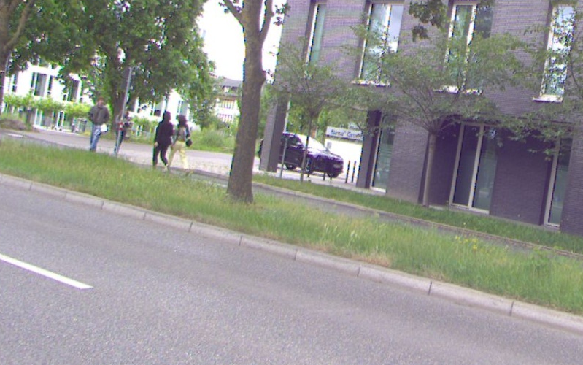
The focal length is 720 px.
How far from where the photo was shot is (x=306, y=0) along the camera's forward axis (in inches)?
1035

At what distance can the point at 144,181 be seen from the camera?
1534cm

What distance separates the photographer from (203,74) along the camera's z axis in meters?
40.2

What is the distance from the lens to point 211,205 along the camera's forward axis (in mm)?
11962

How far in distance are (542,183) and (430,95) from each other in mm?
5193

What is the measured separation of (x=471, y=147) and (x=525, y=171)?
3.08 metres

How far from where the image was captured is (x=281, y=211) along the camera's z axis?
12.1 m

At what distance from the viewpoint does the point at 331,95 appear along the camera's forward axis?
19464mm

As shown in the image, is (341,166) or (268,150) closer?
(268,150)

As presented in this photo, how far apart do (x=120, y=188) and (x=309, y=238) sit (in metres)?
4.57

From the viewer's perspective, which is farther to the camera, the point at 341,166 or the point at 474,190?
the point at 341,166

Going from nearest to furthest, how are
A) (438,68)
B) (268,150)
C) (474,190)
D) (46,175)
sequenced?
1. (46,175)
2. (438,68)
3. (474,190)
4. (268,150)

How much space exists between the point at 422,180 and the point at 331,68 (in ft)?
14.2

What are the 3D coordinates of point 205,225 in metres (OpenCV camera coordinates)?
(-1.12, 0.57, 10.36)

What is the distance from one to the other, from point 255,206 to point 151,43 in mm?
26294

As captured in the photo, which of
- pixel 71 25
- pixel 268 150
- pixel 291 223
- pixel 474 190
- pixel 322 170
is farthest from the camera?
pixel 71 25

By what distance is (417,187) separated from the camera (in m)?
21.9

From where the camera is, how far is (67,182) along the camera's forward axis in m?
13.5

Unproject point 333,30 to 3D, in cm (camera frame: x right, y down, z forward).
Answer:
(148, -508, 2513)

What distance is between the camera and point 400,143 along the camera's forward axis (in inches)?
886

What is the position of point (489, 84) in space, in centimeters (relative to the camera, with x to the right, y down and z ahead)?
(479, -231, 1702)

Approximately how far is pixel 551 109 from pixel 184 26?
27.0 m

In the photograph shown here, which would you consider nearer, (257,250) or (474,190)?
(257,250)
